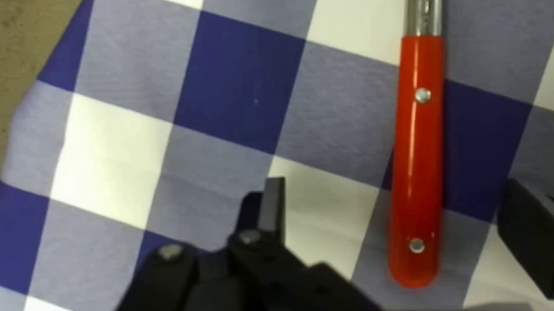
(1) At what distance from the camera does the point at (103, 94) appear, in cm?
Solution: 18.4 centimetres, roughly.
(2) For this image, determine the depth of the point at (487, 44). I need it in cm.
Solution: The camera is 15.5 centimetres from the point at (487, 44).
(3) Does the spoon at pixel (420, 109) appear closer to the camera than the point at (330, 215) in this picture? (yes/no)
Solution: Yes.
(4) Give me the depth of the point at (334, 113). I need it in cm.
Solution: 16.8 centimetres or so.
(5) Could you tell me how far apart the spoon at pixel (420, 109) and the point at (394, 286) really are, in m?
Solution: That's roughly 0.067 metres.
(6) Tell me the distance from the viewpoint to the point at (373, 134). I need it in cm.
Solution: Roughly 16.6 centimetres.
